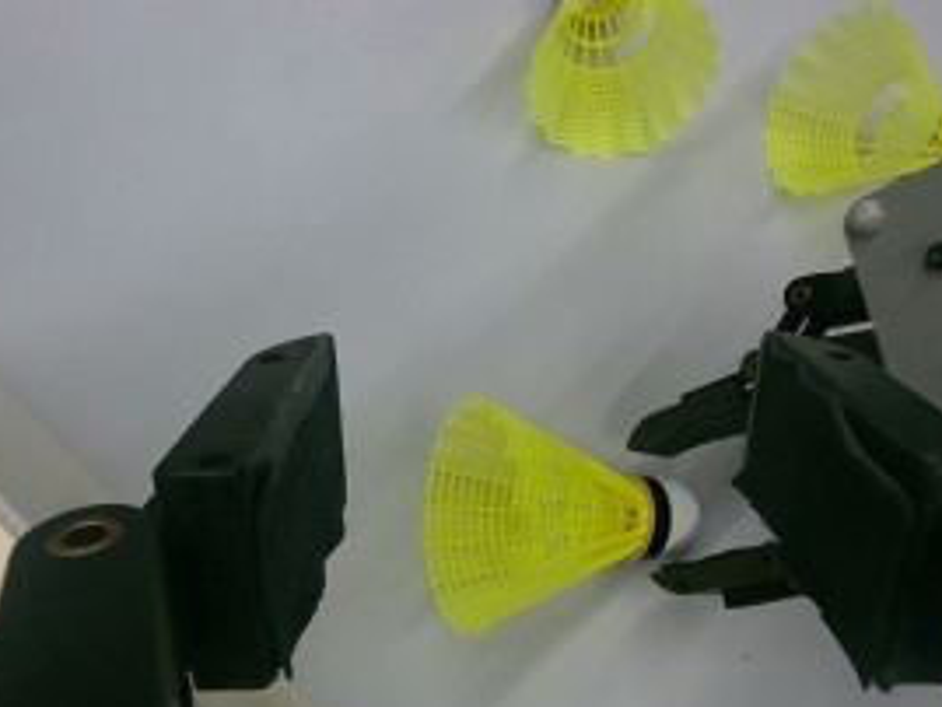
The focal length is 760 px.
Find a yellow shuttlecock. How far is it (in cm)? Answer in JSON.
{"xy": [621, 78], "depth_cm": 28.7}
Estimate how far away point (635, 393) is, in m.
0.263
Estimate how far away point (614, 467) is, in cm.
25.4
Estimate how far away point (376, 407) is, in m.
0.246
